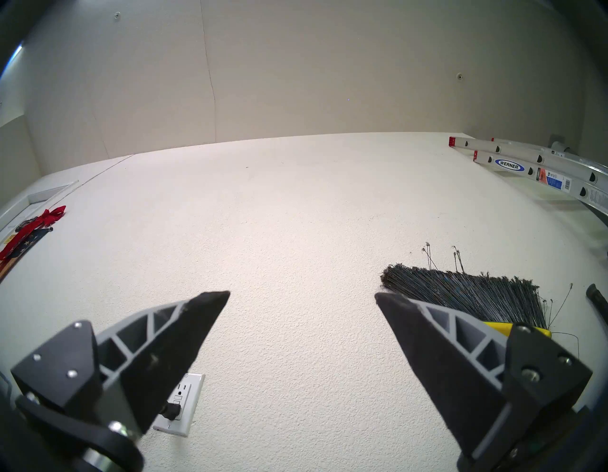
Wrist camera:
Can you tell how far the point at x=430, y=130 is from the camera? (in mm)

1824 millimeters

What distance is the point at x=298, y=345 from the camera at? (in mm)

438 millimeters

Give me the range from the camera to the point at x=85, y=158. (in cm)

203.2 centimeters

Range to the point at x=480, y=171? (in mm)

1094 millimeters

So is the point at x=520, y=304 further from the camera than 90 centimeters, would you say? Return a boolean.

false

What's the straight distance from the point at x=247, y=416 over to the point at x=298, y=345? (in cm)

15.2 centimeters

